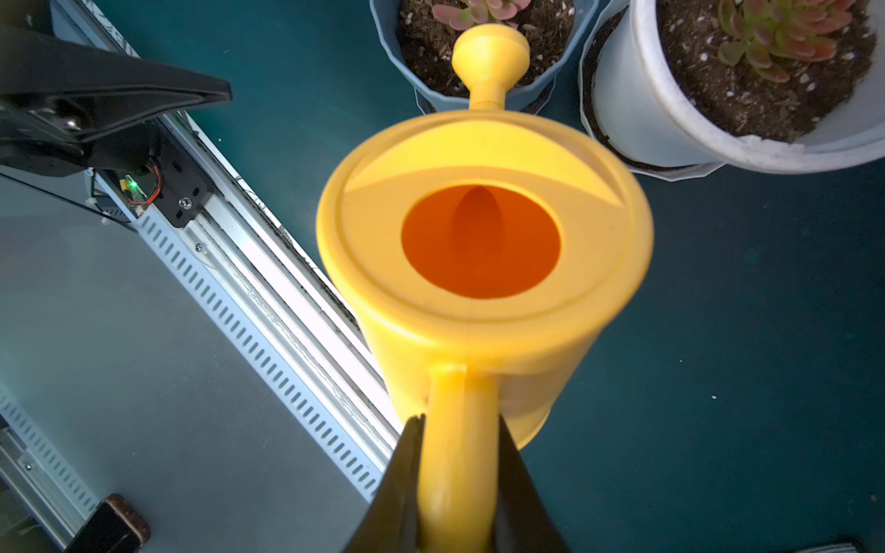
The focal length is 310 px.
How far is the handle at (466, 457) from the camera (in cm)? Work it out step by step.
True size ≈ 1.4 cm
Edges: (421, 456), (498, 458)
Apparent size = √((498 − 421)² + (458 − 456)²) = 77 px
Distance = focal length × true size / apparent size = 310 × 1.4 / 77 = 5.6 cm
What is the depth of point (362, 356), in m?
0.365
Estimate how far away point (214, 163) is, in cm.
36.3
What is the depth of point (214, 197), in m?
0.366
